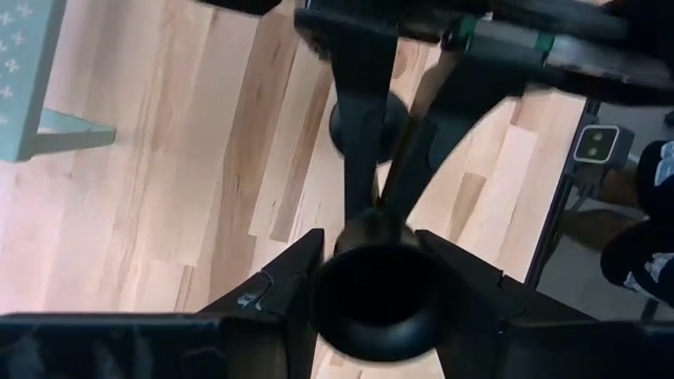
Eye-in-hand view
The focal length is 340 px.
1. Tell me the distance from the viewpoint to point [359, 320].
7.3 centimetres.
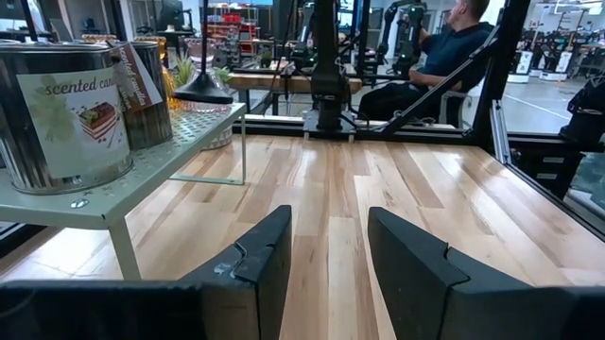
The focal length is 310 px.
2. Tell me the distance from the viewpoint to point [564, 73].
350.0 centimetres.
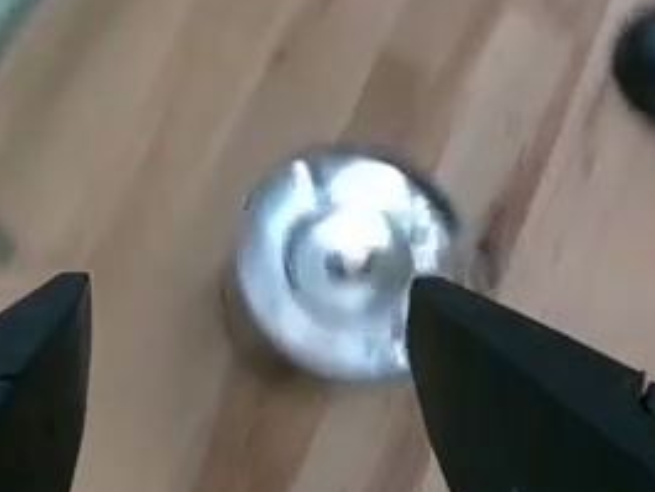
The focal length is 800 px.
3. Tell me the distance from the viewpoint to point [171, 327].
33.5 centimetres.
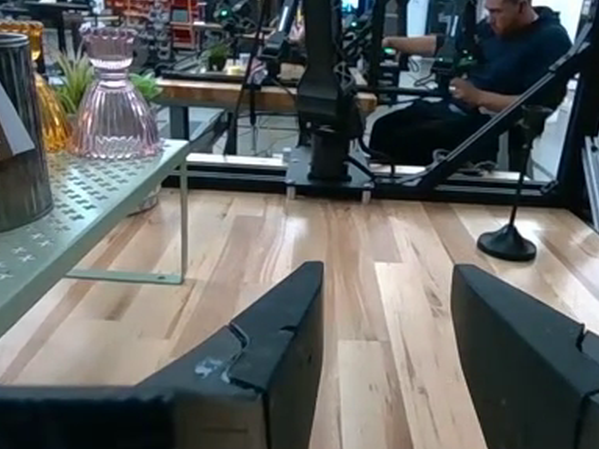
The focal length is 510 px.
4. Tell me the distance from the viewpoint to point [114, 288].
48.2 centimetres.
